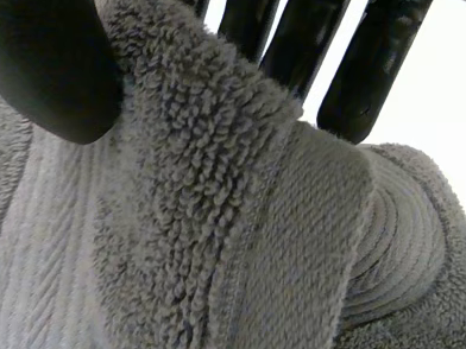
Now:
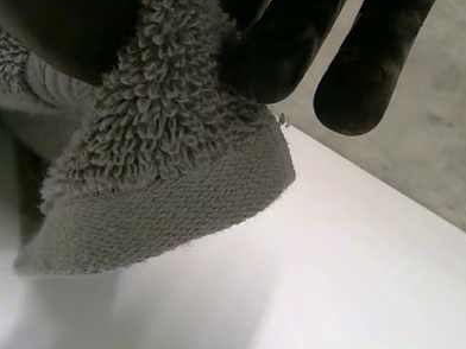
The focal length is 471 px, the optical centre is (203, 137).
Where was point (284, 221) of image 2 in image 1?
out of view
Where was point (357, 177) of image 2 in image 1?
out of view
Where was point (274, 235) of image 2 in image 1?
out of view
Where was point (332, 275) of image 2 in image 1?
out of view
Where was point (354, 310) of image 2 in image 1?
out of view
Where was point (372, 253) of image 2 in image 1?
out of view
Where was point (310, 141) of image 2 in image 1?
out of view
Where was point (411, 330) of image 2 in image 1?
out of view
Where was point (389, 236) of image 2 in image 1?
out of view
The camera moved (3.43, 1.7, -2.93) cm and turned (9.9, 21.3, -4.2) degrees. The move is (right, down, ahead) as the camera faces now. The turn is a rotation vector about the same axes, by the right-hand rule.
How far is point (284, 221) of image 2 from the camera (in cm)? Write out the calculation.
In image 1: out of view, so can't triangulate
Depth ≈ 39.5 cm
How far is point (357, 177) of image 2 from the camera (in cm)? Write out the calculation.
In image 1: out of view, so can't triangulate
Depth ≈ 59.3 cm
